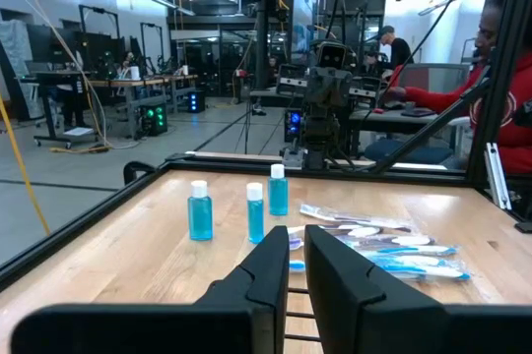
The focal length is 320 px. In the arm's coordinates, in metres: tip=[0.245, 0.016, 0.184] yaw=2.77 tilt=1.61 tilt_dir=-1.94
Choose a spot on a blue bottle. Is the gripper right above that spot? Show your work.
Blue bottle: pixel (199, 202)
Going straight down, the gripper lands: below the image
Gap right in the image ≈ -0.105 m
Gap up in the image ≈ 0.333 m
Image right, in the arm's axes = (cos(yaw), sin(yaw)) = (cos(2.77), sin(2.77)) = (-0.932, 0.363)
Image up, in the arm's axes = (-sin(yaw), cos(yaw)) = (-0.363, -0.932)
Move = gap right × image right + gap up × image up = -0.105 × (-0.932, 0.363) + 0.333 × (-0.363, -0.932) = (-0.023, -0.348) m
Target = tip + move = (0.245, 0.016) + (-0.023, -0.348) = (0.222, -0.332) m
Distance to move = √((-0.023)² + (-0.348)²) = 0.349 m
Lined up (within 0.02 m)? 0.349 ≥ 0.02, so no
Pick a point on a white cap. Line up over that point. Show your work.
White cap: pixel (254, 187)
Going straight down, the gripper lands: below the image
Gap right in the image ≈ -0.025 m
Gap up in the image ≈ 0.331 m
Image right, in the arm's axes = (cos(yaw), sin(yaw)) = (cos(2.77), sin(2.77)) = (-0.932, 0.363)
Image up, in the arm's axes = (-sin(yaw), cos(yaw)) = (-0.363, -0.932)
Move = gap right × image right + gap up × image up = -0.025 × (-0.932, 0.363) + 0.331 × (-0.363, -0.932) = (-0.097, -0.318) m
Target = tip + move = (0.245, 0.016) + (-0.097, -0.318) = (0.148, -0.302) m
Distance to move = √((-0.097)² + (-0.318)²) = 0.332 m
Already lined up (within 0.02 m)? 0.332 ≥ 0.02, so no
